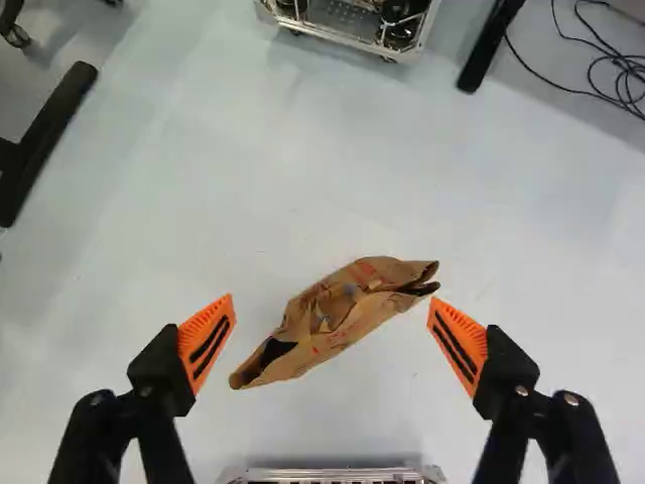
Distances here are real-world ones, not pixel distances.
A straight line from the spot at pixel (444,260) to the spot at pixel (431,145) would be 35.8 centimeters long.
Of the two, the spot at pixel (172,125) and the spot at pixel (323,329), the one nearest the camera is the spot at pixel (323,329).
The Euclidean distance from the spot at pixel (205,200) to the spot at pixel (172,125) measures 26.9 centimeters.
